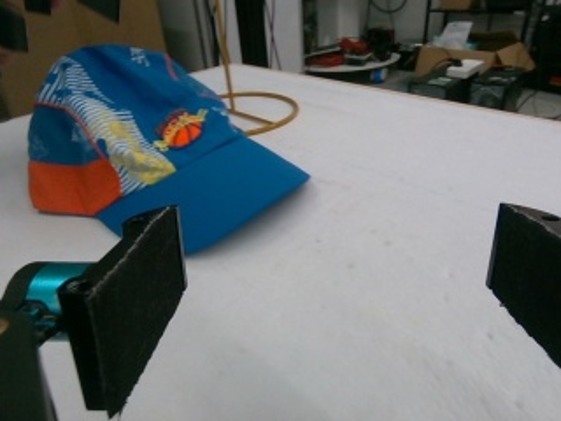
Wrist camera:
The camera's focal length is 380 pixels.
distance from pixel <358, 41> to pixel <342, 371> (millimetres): 3128
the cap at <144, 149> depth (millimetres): 277
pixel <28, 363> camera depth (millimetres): 50
